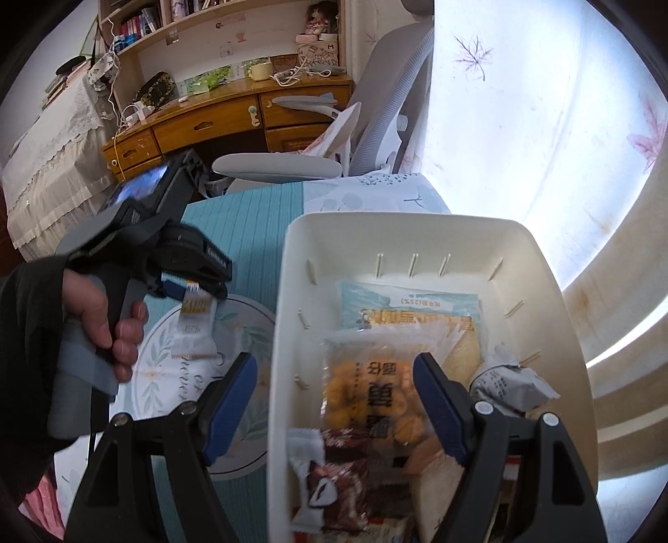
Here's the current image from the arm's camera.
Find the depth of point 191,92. around 0.863 m
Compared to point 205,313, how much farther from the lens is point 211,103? around 0.466 m
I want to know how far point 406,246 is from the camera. around 0.248 m
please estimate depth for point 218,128 around 0.797 m
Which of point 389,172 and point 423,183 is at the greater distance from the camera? point 389,172
